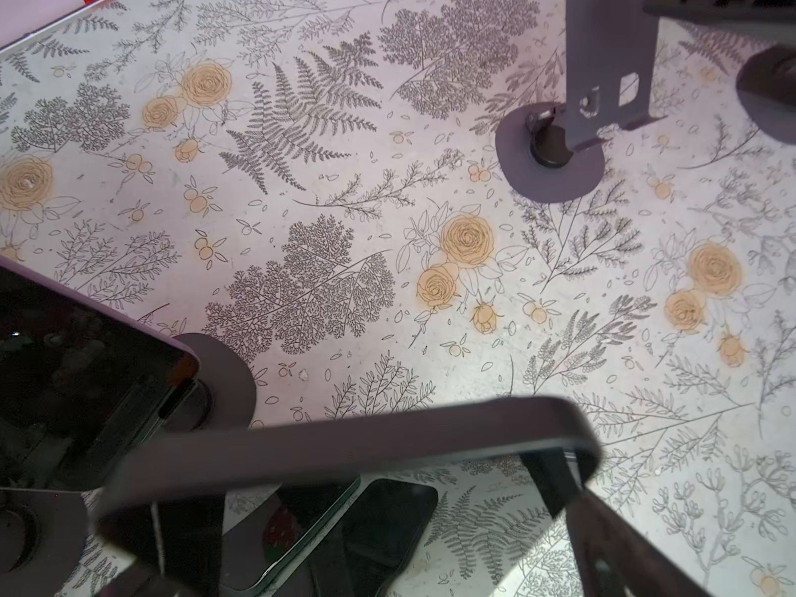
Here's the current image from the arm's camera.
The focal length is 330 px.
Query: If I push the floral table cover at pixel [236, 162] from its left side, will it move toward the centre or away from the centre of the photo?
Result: Toward the centre.
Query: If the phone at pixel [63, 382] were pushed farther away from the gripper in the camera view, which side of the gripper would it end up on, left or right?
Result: Left.
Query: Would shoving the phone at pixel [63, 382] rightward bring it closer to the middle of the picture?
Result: Yes.
